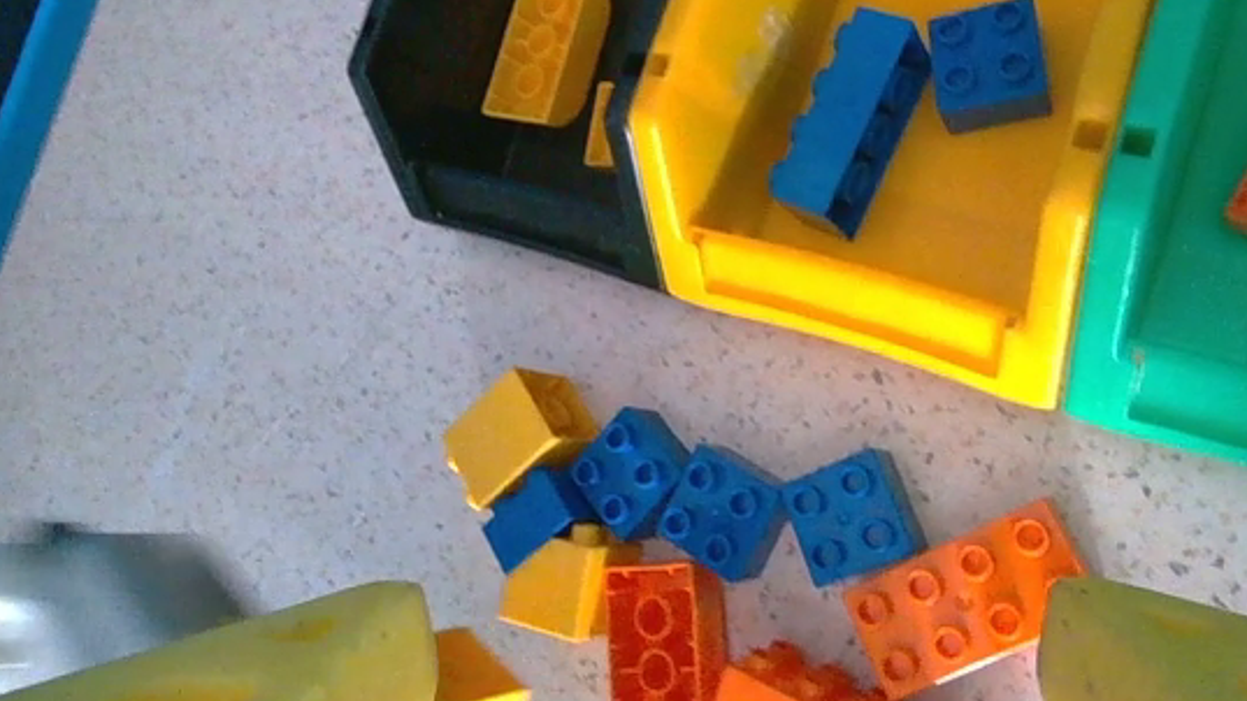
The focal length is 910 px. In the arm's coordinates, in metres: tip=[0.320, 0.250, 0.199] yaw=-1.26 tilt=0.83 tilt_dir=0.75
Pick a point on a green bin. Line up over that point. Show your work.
Green bin: pixel (1183, 328)
Where the gripper would land: (1002, 572)
Error right in the image ≈ 0.051 m
Error up in the image ≈ 0.063 m
Image right, in the arm's axes = (cos(yaw), sin(yaw)) = (cos(-1.26), sin(-1.26)) = (0.306, -0.952)
Image up, in the arm's axes = (-sin(yaw), cos(yaw)) = (0.952, 0.306)
Move = error right × image right + error up × image up = 0.051 × (0.306, -0.952) + 0.063 × (0.952, 0.306) = (0.076, -0.029) m
Goal = tip + move = (0.320, 0.250) + (0.076, -0.029) = (0.396, 0.221) m
Distance to move = √(0.076² + (-0.029)²) = 0.081 m
Lined up already (within 0.02 m)? 0.081 ≥ 0.02, so no
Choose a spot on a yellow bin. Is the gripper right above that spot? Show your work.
Yellow bin: pixel (904, 293)
Where the gripper would land: (1002, 572)
Error right in the image ≈ -0.015 m
Error up in the image ≈ 0.071 m
Image right, in the arm's axes = (cos(yaw), sin(yaw)) = (cos(-1.26), sin(-1.26)) = (0.306, -0.952)
Image up, in the arm's axes = (-sin(yaw), cos(yaw)) = (0.952, 0.306)
Move = error right × image right + error up × image up = -0.015 × (0.306, -0.952) + 0.071 × (0.952, 0.306) = (0.063, 0.036) m
Goal = tip + move = (0.320, 0.250) + (0.063, 0.036) = (0.383, 0.286) m
Distance to move = √(0.063² + 0.036²) = 0.073 m
Lined up (within 0.02 m)? 0.073 ≥ 0.02, so no
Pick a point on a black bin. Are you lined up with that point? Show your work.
Black bin: pixel (440, 119)
Where the gripper would land: (1002, 572)
Error right in the image ≈ -0.183 m
Error up in the image ≈ 0.157 m
Image right, in the arm's axes = (cos(yaw), sin(yaw)) = (cos(-1.26), sin(-1.26)) = (0.306, -0.952)
Image up, in the arm's axes = (-sin(yaw), cos(yaw)) = (0.952, 0.306)
Move = error right × image right + error up × image up = -0.183 × (0.306, -0.952) + 0.157 × (0.952, 0.306) = (0.093, 0.222) m
Goal = tip + move = (0.320, 0.250) + (0.093, 0.222) = (0.413, 0.472) m
Distance to move = √(0.093² + 0.222²) = 0.241 m
Lined up (within 0.02 m)? 0.241 ≥ 0.02, so no
